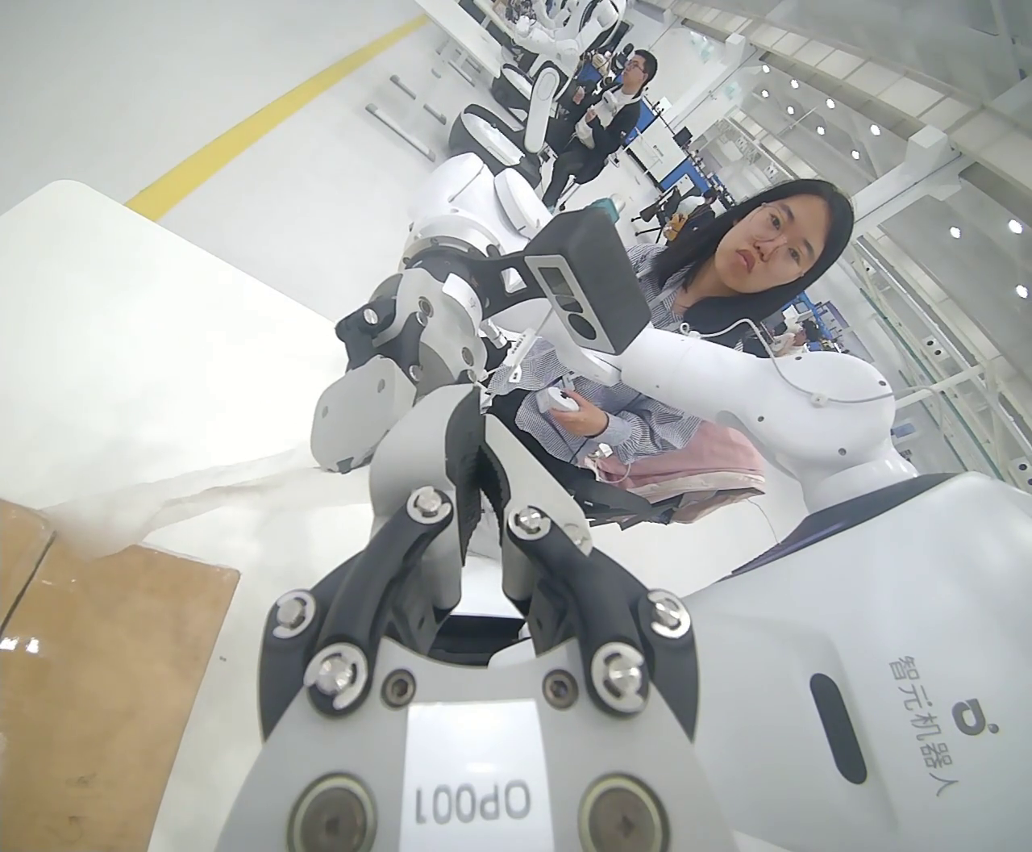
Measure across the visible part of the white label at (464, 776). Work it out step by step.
Actual size: about 1.9 cm
Opposite edges: (405, 776), (547, 776)
Size in pixels = 547 - 405 = 142 px
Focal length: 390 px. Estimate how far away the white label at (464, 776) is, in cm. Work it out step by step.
Depth = focal length * actual size / size in pixels = 390 * 1.9 / 142 = 5.2 cm
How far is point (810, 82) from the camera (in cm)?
484.3
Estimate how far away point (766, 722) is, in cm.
28.4
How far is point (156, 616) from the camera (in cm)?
25.1
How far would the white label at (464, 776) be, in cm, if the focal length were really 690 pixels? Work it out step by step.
Depth = focal length * actual size / size in pixels = 690 * 1.9 / 142 = 9.2 cm
